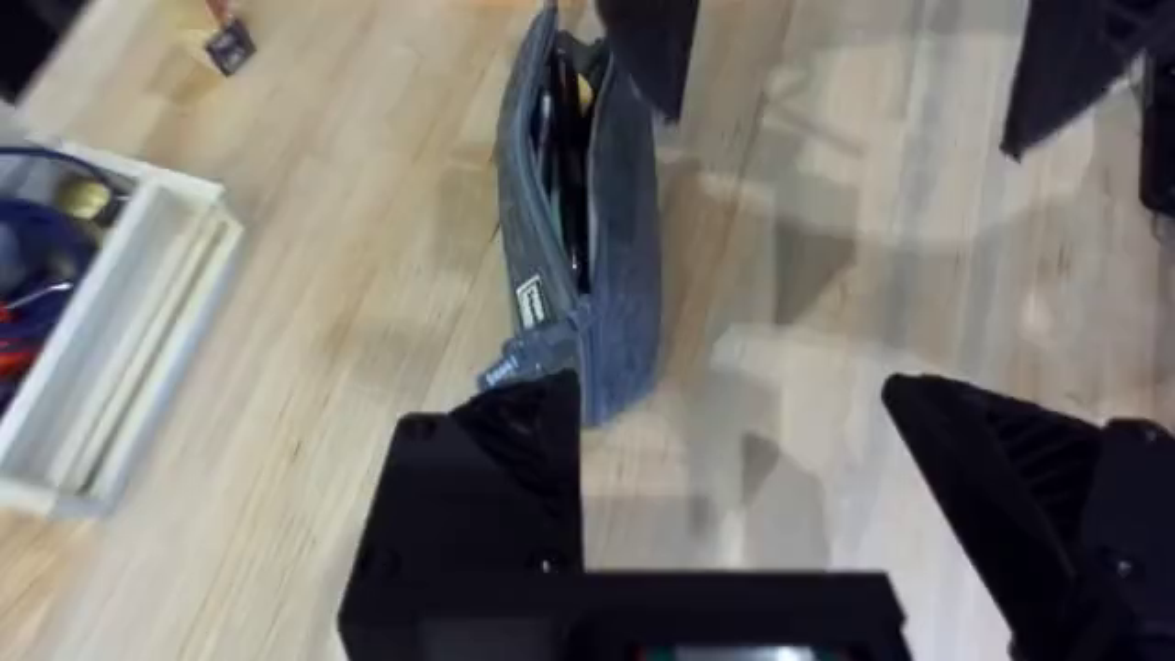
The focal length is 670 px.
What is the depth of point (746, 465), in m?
0.36
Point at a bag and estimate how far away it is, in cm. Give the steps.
Position in the image: (577, 186)
Edges: (499, 210), (658, 221)
Apparent span = sqrt((658 - 499)^2 + (221 - 210)^2) = 159 px
Actual span ≈ 8.2 cm
Distance = focal length * actual span / apparent span = 670 * 8.2 / 159 = 34.6 cm
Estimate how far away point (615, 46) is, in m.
0.20
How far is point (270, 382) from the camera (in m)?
0.37
